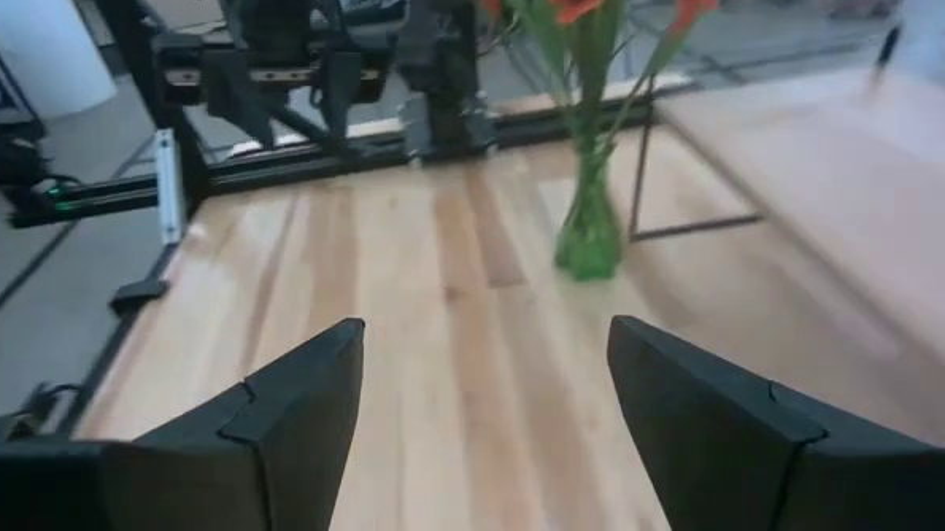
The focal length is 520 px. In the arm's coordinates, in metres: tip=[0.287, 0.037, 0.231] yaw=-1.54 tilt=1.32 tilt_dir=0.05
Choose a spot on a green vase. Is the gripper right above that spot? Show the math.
Green vase: pixel (586, 258)
Spot straight below the gripper: below the picture
Gap right in the picture ≈ 0.108 m
Gap up in the picture ≈ 0.312 m
Picture right, in the arm's axes = (cos(yaw), sin(yaw)) = (cos(-1.54), sin(-1.54)) = (0.031, -1.000)
Picture up, in the arm's axes = (-sin(yaw), cos(yaw)) = (1.000, 0.031)
Move = gap right × picture right + gap up × picture up = 0.108 × (0.031, -1.000) + 0.312 × (1.000, 0.031) = (0.315, -0.098) m
Goal = tip + move = (0.287, 0.037) + (0.315, -0.098) = (0.602, -0.061) m
Distance to move = √(0.315² + (-0.098)²) = 0.330 m
Lined up (within 0.02 m)? 0.330 ≥ 0.02, so no
